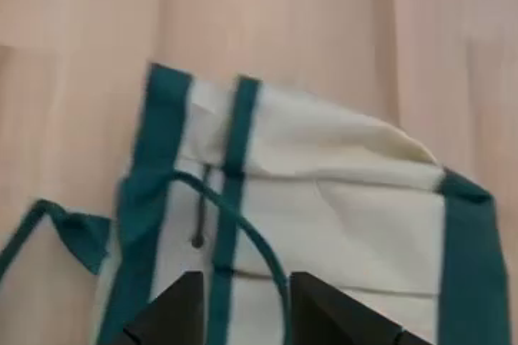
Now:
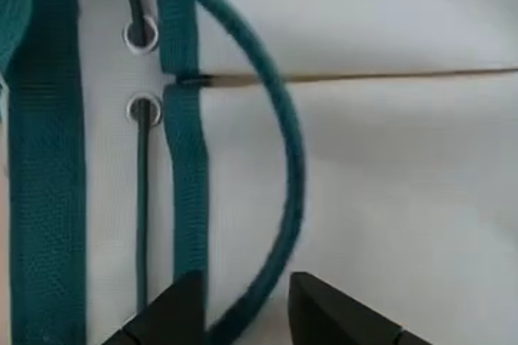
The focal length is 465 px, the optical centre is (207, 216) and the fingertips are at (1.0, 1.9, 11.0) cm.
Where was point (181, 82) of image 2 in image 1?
[216, 275]
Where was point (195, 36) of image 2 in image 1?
[233, 247]
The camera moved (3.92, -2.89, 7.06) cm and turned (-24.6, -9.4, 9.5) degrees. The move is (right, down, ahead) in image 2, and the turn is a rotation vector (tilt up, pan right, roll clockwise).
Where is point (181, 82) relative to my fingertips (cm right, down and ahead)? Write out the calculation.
Same point in image 1: (216, 275)
Lens distortion: small
With the camera's turn undone = (216, 275) rotated by (24.6, 9.4, -9.5) degrees = (289, 61)
Shift in x = 289 − 181 = 108 px
Pixels from centre = 289 − 207 = 82 px
Depth = (focal length × move right − pixels from centre × move ahead) ÷ shift = (465 × 3.92 − 82 × 7.06) ÷ 108 = (1822.8 − 578.92) ÷ 108 = 1243.88 ÷ 108 = 11.5 cm
Right of the camera = (x − centre x) × depth ÷ focal length = (181 − 207) × 11.5 ÷ 465 = -0.6 cm
Down from the camera = (y − centre y) × depth ÷ focal length = (82 − 216) × 11.5 ÷ 465 = -3.3 cm
Offset = (right, down, depth) − fingertips = (-0.6, -3.3, 11.5) − (1.0, 1.9, 11.0) = (-1.6, -5.2, 0.5) cm
Would the fingertips close on that exact spot? no
